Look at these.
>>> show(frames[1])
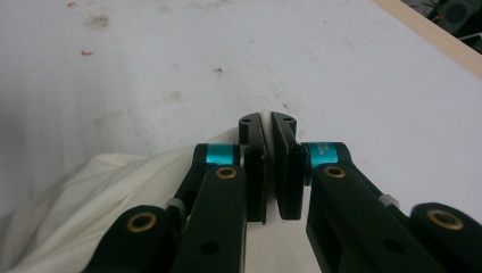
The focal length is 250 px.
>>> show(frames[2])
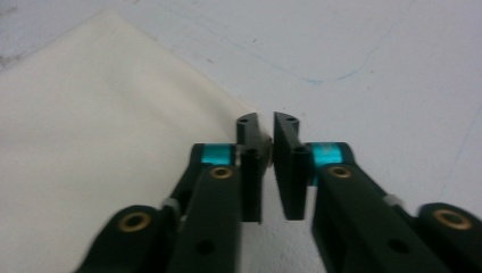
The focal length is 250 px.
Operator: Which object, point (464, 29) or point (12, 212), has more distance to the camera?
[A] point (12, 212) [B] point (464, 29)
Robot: B
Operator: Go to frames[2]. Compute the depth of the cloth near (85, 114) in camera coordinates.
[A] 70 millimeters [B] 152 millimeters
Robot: B
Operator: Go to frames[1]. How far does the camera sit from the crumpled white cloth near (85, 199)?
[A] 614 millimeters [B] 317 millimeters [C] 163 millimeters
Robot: C
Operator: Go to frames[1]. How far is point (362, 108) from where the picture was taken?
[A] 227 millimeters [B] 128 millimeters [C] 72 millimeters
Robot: A
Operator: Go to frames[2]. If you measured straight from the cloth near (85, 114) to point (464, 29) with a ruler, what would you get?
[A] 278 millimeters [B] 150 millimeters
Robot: A
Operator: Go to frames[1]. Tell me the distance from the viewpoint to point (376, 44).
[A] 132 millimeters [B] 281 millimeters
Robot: B
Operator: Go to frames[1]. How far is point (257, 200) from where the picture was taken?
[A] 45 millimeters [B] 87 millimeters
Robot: B
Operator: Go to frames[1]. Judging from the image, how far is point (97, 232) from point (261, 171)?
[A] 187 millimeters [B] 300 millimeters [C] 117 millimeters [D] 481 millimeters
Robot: C
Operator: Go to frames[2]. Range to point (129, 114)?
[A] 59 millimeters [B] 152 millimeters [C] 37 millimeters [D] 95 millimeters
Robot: B
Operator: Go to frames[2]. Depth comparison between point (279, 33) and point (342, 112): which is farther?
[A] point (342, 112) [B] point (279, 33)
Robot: B
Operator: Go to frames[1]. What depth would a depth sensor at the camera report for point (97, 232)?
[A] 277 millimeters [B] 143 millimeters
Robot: B
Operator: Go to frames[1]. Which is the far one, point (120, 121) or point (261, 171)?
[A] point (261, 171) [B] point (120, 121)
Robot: B
